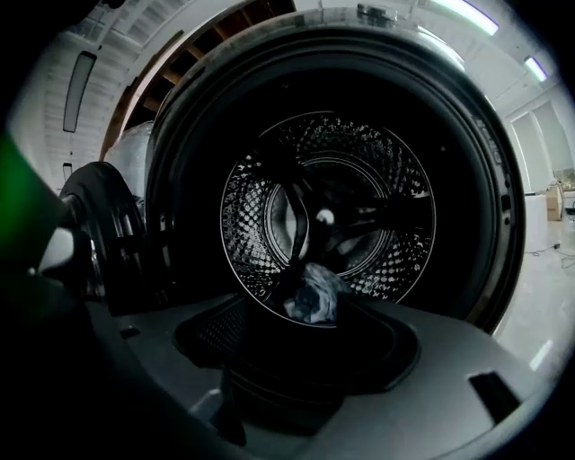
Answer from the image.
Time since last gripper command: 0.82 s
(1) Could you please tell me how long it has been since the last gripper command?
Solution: It has been 0.82 s since the last gripper command.
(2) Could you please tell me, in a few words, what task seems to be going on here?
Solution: Loading or unloading laundry
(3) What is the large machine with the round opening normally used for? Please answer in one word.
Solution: Washing
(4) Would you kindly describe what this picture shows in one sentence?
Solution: A wide-angle view looks into the open, round metal drum of a front-loading machine with a bit of crumpled fabric at the bottom, in a bright room with ceiling lights.
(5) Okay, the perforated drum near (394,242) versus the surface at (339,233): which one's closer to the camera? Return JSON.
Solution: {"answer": "perforated drum near (394,242)"}
